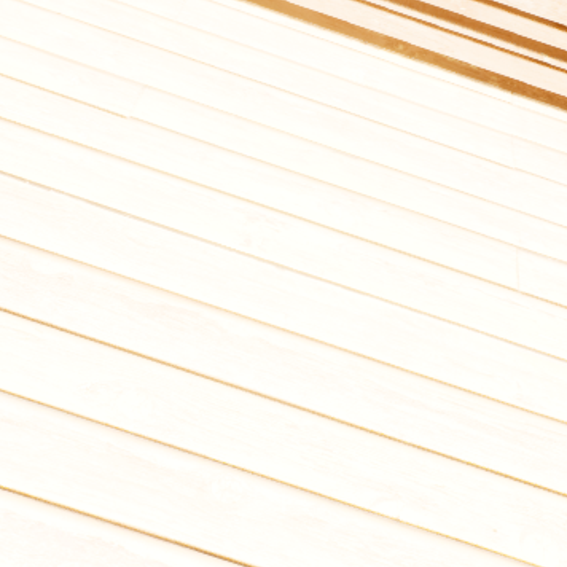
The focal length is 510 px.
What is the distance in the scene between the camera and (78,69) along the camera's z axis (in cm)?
146

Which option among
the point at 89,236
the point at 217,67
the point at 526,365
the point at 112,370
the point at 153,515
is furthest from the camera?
the point at 217,67

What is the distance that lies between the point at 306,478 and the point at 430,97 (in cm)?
133

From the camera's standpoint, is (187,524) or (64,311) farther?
(64,311)

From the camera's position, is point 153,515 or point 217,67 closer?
point 153,515

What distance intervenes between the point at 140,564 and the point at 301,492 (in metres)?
0.35

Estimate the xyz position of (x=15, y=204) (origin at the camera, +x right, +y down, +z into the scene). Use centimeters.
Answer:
(-69, -21, 125)

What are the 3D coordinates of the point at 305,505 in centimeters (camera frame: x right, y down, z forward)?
(4, 46, 117)

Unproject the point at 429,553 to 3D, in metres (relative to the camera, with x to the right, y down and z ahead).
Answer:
(0.30, 0.55, 1.20)

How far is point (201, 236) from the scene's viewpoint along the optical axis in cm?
135

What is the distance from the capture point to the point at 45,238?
1.24 m

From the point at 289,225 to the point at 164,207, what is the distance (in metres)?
0.35

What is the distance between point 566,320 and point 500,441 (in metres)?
0.44

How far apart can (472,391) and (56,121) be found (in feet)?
4.39

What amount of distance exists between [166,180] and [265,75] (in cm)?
56

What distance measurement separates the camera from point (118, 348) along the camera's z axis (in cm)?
119

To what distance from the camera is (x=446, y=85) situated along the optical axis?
1849 mm

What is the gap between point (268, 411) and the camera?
1.22 m

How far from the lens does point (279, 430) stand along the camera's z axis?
1.21 m

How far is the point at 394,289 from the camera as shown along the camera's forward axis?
1.44m

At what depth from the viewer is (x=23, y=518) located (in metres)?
1.02

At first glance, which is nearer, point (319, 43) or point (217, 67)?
point (217, 67)

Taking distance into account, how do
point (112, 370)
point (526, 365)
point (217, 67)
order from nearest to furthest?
point (112, 370) → point (526, 365) → point (217, 67)
